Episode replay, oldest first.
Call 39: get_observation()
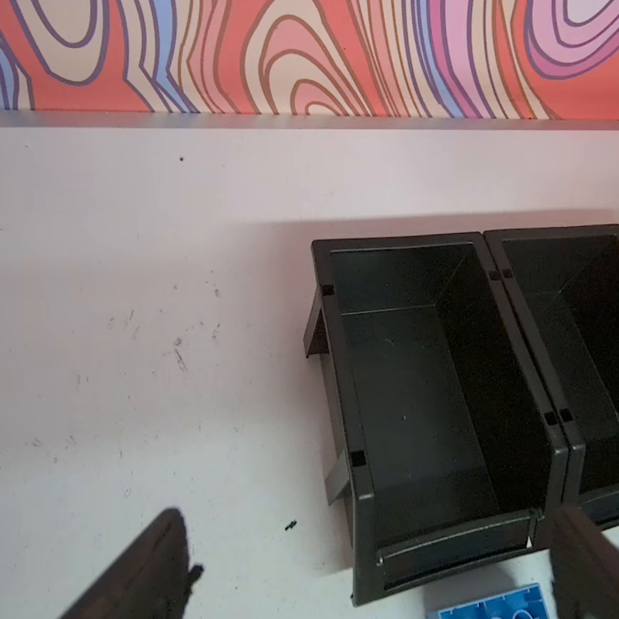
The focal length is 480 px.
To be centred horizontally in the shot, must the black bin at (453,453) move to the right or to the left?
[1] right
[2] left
[2]
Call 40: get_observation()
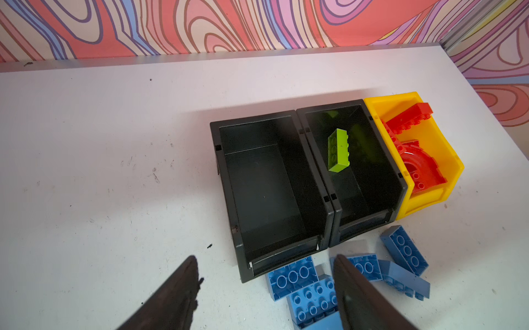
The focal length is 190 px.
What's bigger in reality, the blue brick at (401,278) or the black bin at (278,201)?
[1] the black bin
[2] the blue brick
[1]
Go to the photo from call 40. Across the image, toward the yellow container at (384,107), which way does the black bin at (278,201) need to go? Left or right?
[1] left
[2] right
[2]
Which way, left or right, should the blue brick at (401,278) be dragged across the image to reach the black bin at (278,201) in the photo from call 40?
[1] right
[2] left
[2]
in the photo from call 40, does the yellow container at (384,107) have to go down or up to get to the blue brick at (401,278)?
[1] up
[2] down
[2]
